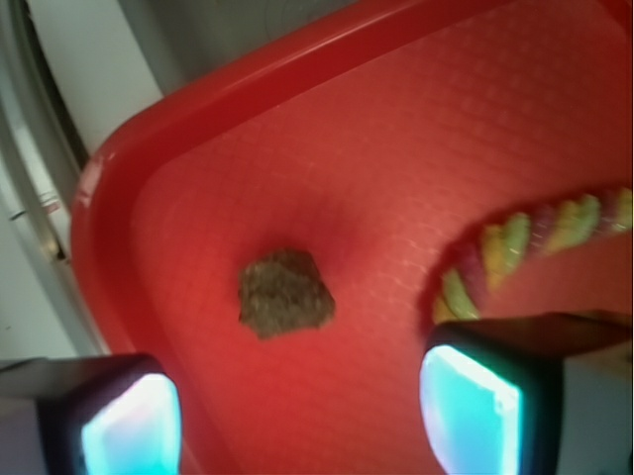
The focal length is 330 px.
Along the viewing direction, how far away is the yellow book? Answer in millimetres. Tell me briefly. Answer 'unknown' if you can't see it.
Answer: unknown
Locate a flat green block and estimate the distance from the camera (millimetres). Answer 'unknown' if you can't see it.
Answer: unknown
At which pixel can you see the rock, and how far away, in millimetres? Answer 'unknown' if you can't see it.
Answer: 285,293, 112 millimeters
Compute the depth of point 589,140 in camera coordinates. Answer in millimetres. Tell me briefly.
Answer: Roughly 125 millimeters from the viewpoint.
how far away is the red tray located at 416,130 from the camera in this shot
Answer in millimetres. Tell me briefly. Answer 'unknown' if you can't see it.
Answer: Roughly 129 millimeters.
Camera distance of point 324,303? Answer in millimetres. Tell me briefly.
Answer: 109 millimeters from the camera.
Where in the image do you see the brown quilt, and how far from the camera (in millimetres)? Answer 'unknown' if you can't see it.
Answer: unknown
